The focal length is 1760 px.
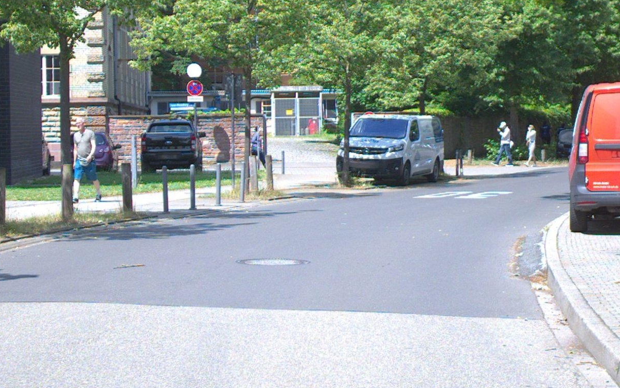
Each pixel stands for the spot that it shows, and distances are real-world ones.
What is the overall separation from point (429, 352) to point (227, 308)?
3153 millimetres

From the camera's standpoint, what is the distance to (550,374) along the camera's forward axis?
10.7m

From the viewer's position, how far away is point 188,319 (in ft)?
44.3

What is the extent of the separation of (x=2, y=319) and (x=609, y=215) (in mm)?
9530

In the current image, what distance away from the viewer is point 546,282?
16.2 meters

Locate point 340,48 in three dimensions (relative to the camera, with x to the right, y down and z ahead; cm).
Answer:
(75, -355, 4324)

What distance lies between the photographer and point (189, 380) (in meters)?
10.5

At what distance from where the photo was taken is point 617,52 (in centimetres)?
7592

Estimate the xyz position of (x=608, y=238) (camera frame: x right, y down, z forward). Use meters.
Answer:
(3.44, 0.51, 20.34)

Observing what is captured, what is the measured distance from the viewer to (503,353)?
1163 cm

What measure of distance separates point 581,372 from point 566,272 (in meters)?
5.17

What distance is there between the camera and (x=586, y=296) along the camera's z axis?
546 inches

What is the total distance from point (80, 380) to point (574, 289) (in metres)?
5.40

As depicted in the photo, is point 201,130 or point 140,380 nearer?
point 140,380

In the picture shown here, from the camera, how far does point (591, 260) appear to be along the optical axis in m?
17.0

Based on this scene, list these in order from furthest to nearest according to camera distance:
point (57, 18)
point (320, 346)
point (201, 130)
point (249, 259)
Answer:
1. point (201, 130)
2. point (57, 18)
3. point (249, 259)
4. point (320, 346)

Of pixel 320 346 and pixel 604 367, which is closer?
pixel 604 367

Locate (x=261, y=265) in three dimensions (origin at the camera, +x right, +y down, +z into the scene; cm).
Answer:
(-50, 72, 1803)

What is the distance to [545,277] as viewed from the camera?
54.0 ft

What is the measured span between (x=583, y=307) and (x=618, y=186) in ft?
24.3

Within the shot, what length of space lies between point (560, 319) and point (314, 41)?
25.1 meters

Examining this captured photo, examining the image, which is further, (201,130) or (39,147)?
(201,130)

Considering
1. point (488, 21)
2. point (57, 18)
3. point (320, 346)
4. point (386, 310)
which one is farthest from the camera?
point (488, 21)
